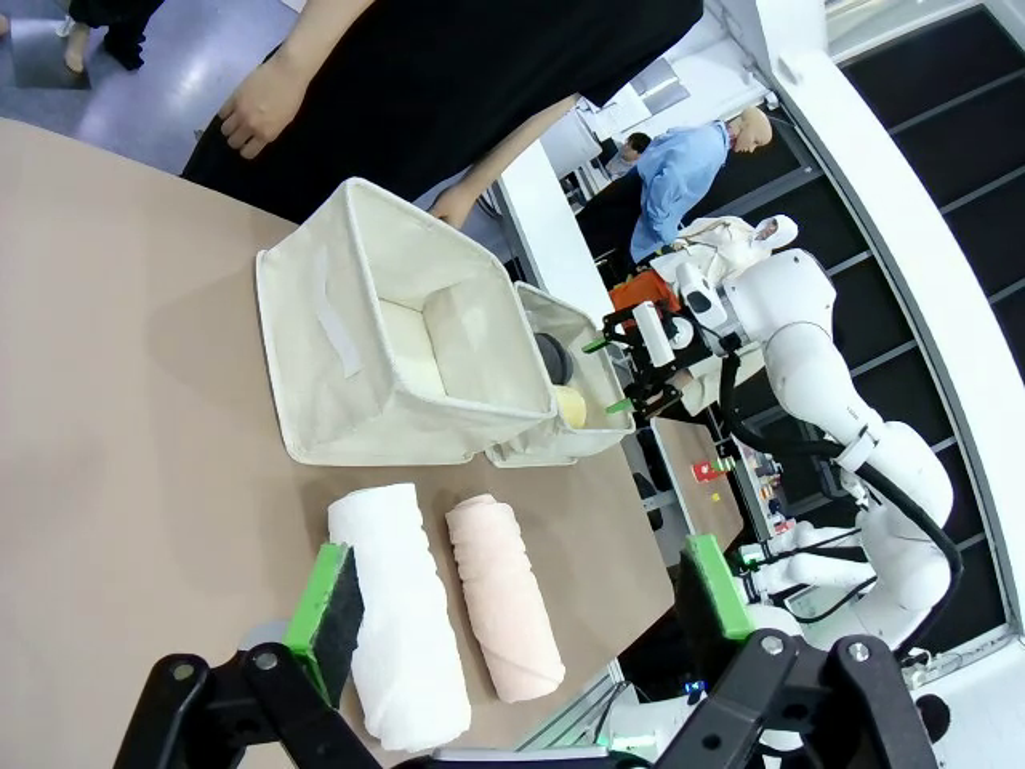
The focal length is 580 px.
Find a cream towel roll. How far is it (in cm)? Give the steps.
Location: (510, 624)
Edge pixels: (468, 609), (538, 587)
Size in the image = sqrt((538 - 468)^2 + (609 - 587)^2) = 73 px
True size ≈ 7.4 cm
Depth = focal length * true size / size in the image = 580 * 7.4 / 73 = 58.8 cm
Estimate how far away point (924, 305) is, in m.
2.99
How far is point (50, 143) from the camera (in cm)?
33.6
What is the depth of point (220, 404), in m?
0.42
